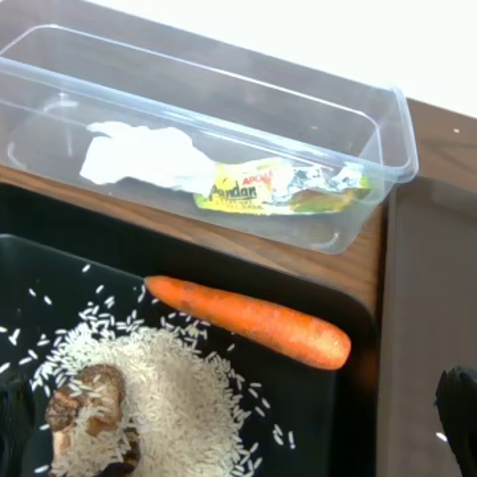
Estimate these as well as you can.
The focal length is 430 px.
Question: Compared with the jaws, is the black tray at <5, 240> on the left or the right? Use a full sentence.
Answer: The black tray at <5, 240> is positioned to the gripper's left.

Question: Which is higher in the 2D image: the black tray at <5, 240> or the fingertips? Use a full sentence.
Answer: The black tray at <5, 240> is higher in the 2D image.

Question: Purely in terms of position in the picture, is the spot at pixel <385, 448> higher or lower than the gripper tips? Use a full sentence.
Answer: The spot at pixel <385, 448> is lower in the picture.

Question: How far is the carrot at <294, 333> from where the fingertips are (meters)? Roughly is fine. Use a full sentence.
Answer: The gap between the jaw tips and the carrot at <294, 333> is about 0.17 m.

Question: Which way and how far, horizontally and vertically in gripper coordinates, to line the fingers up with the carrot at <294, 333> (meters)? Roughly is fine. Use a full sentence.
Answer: Aligning the claw with the carrot at <294, 333> in the tool frame takes 0.04 m right and 0.10 m down.

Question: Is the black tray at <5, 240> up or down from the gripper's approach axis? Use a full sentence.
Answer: For pointing at the black tray at <5, 240>, the required vertical shift in the gripper's own frame is down.

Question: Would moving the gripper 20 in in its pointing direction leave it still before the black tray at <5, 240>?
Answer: no

